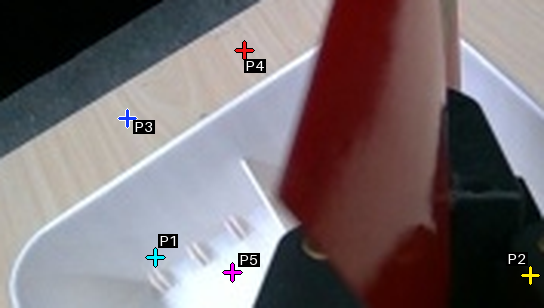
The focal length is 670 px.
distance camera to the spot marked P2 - 67 millimeters
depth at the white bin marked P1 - 382 millimeters
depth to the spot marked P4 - 480 millimeters
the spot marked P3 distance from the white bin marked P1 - 133 millimeters
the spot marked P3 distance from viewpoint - 481 millimeters
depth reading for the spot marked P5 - 391 millimeters
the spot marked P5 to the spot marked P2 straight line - 332 millimeters
